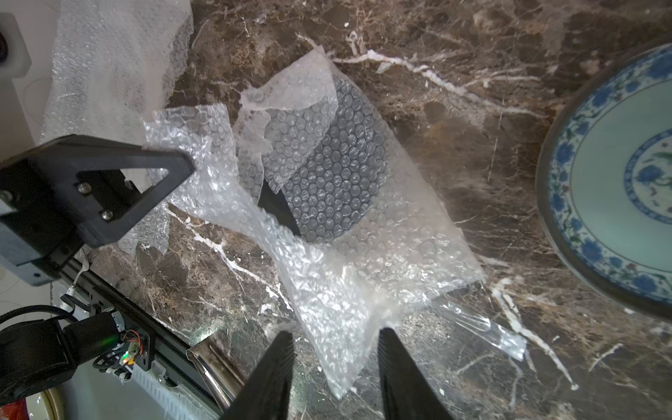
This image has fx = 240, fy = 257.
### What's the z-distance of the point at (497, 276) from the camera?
It's 187 mm away.

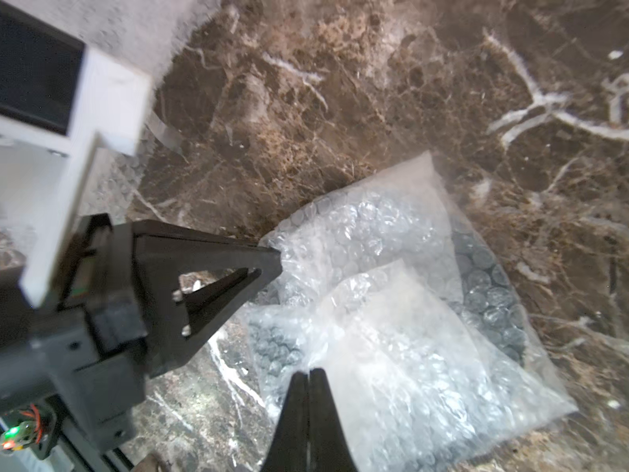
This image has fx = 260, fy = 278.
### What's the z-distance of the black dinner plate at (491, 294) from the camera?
It's 134 mm away.

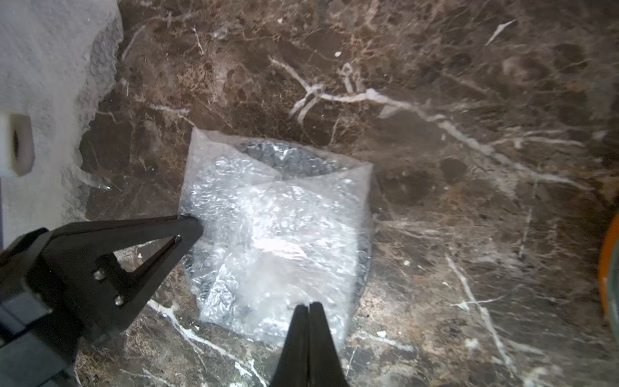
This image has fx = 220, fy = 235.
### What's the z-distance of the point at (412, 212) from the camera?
It's 159 mm away.

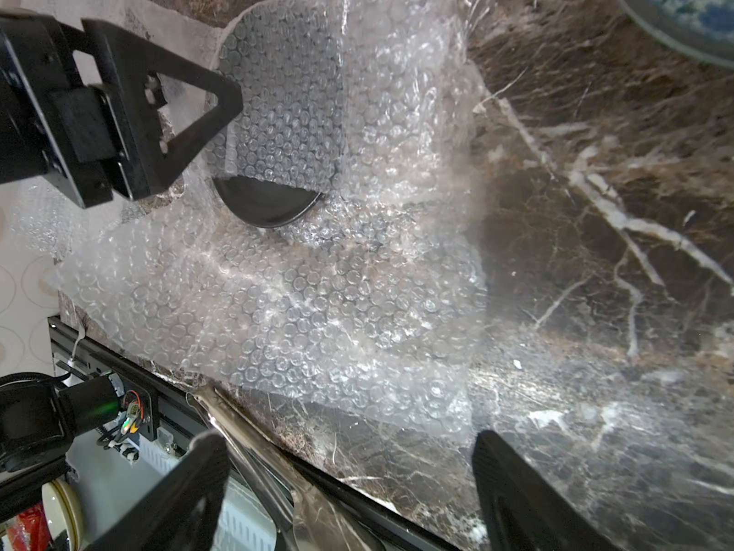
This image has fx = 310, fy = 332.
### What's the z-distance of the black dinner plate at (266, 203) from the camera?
It's 244 mm away.

